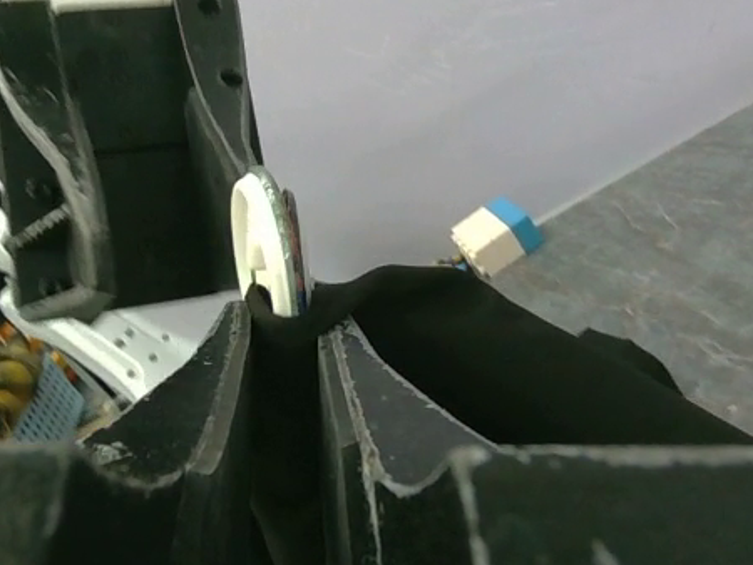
Q1. The distance from the gripper fingertips to the cloth seen at (524, 365) is what (mm)? Format: JSON
A1. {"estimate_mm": 48}

